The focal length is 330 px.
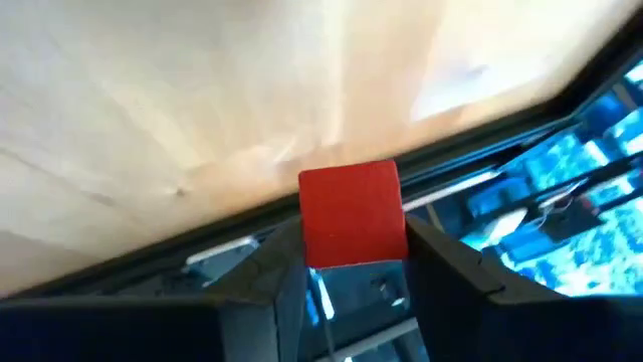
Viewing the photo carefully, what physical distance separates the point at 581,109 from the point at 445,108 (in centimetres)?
13.9

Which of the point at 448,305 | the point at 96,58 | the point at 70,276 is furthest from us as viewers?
the point at 70,276

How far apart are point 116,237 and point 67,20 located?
0.16m

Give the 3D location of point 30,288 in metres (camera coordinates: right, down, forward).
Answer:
(-0.213, 0.078, 0.237)

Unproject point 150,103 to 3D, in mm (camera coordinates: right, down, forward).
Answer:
(-68, -32, 130)

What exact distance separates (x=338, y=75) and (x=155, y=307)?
0.14 metres

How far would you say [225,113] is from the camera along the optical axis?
151 mm

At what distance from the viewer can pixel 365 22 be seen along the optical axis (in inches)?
5.24

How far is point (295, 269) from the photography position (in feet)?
0.26

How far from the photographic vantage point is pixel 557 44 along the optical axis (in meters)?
0.20

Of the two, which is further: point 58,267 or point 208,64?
point 58,267

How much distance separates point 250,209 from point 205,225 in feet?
0.12

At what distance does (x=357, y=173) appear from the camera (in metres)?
0.09

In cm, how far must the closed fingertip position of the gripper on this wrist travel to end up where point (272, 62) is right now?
7.9

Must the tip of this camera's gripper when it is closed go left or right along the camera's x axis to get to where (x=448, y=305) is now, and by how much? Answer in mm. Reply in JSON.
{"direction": "right", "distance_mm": 18}

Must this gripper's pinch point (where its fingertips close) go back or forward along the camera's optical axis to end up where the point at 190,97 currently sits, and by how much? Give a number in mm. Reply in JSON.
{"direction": "forward", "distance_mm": 26}

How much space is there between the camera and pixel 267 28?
12.0 centimetres

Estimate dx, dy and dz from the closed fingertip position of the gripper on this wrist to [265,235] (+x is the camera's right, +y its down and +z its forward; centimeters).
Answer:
(-5.4, 2.4, 15.0)

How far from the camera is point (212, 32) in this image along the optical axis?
11.3 cm

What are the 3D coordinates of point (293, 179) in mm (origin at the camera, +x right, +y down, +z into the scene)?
(-19, -2, 233)

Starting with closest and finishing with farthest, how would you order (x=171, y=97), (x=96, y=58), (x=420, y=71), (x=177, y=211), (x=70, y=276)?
1. (x=96, y=58)
2. (x=171, y=97)
3. (x=420, y=71)
4. (x=177, y=211)
5. (x=70, y=276)

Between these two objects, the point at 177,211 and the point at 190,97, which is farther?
the point at 177,211

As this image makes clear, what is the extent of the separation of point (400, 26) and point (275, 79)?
59mm

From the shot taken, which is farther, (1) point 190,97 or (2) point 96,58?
(1) point 190,97

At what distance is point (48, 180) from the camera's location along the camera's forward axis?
0.485ft

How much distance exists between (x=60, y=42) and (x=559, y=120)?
0.33 metres

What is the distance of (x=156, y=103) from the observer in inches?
5.17
